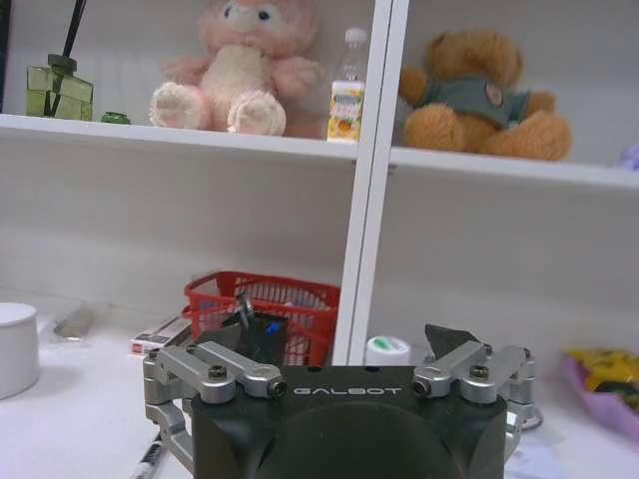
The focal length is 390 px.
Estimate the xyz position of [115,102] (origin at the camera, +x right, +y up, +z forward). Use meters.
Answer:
(-0.398, 0.280, 0.773)

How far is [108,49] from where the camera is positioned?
76.2 cm

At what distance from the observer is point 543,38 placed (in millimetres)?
631

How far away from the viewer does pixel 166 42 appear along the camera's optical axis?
74.1 centimetres

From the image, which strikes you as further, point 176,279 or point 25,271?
point 25,271

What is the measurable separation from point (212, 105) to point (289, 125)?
0.430 ft

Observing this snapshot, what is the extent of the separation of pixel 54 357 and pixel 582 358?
81.2 cm

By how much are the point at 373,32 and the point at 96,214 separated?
2.155 ft

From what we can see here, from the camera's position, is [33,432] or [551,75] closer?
[33,432]

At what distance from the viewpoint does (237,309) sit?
57.0 cm

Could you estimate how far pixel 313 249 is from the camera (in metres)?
0.74

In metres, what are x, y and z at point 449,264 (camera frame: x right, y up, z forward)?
(0.240, -0.040, 0.700)

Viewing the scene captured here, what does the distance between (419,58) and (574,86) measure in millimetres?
253

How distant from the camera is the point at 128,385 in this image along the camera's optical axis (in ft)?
1.72

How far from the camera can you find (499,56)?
0.55 m

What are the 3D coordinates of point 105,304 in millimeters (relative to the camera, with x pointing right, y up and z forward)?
(-438, -130, 812)

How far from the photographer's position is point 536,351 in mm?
691

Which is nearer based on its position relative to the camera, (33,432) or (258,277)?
(33,432)

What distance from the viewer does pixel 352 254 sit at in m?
0.48

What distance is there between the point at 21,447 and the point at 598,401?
2.299 ft

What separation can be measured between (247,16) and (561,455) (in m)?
0.73

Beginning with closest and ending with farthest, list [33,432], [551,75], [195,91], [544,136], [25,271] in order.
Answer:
[33,432] → [544,136] → [195,91] → [551,75] → [25,271]

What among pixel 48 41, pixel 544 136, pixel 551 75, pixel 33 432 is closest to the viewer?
pixel 33 432
